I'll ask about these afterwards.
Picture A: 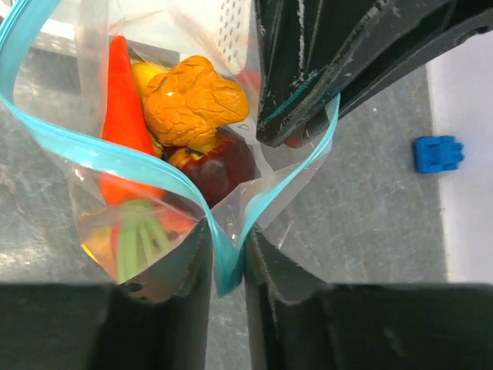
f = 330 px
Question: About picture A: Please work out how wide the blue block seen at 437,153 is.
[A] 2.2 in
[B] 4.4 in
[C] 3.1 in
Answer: A

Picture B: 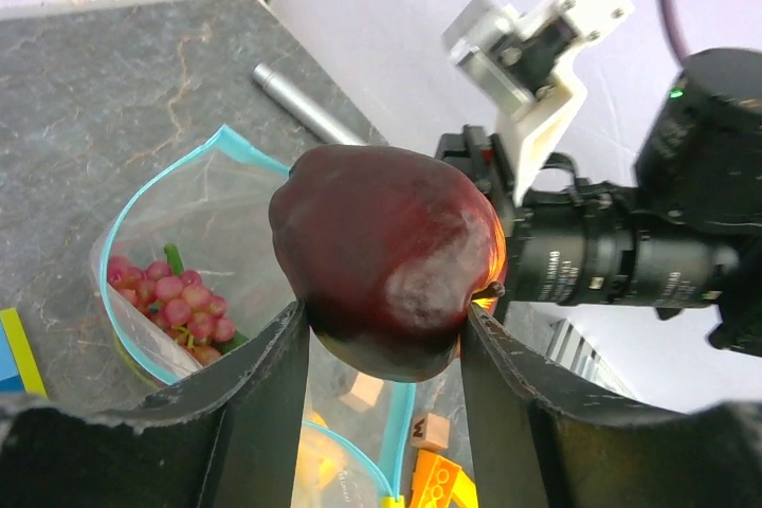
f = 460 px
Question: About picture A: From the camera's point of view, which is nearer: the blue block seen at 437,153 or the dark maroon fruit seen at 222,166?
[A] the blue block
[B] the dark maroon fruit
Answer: B

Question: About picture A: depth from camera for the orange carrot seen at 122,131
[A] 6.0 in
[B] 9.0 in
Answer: B

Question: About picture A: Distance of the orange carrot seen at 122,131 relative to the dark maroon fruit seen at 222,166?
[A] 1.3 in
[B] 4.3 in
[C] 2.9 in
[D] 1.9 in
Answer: C

